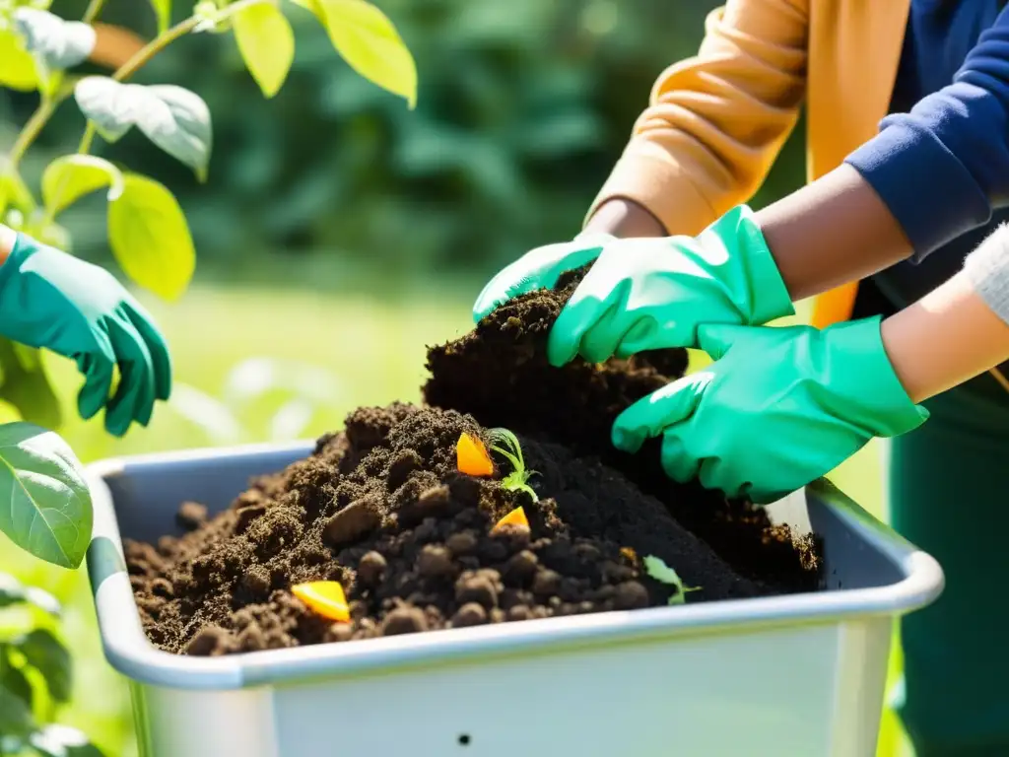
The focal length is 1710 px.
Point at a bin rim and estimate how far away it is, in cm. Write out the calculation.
Location: (473, 642)
Endpoints: (98, 612), (933, 599)
Size in pixels = √((933 - 98)² + (612 - 599)²) = 835 px
Physical size ≈ 48.5 cm
Distance = focal length × physical size / size in pixels = 1710 × 48.5 / 835 = 99.3 cm
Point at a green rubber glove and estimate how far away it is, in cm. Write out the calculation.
Location: (773, 409)
Endpoints: (616, 443), (897, 378)
Size in pixels = √((897 - 616)² + (443 - 378)²) = 288 px
Physical size ≈ 20.6 cm
Distance = focal length × physical size / size in pixels = 1710 × 20.6 / 288 = 122.3 cm
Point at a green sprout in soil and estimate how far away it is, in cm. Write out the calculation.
Location: (514, 458)
Endpoints: (497, 428), (533, 501)
Size in pixels = √((533 - 497)² + (501 - 428)²) = 81 px
Physical size ≈ 5.6 cm
Distance = focal length × physical size / size in pixels = 1710 × 5.6 / 81 = 118.2 cm
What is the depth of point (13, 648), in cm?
139.6
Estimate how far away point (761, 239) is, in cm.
126.6
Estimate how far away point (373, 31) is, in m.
1.350
